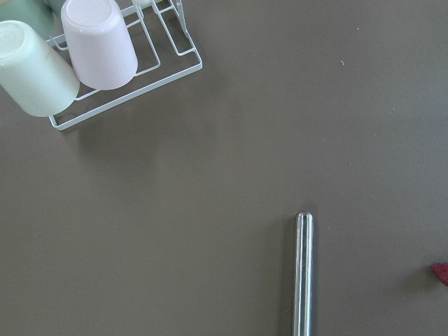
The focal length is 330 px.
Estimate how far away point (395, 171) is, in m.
0.456
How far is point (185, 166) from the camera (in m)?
0.453
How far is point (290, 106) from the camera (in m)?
0.472
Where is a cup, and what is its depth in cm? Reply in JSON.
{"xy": [101, 52], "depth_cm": 34.1}
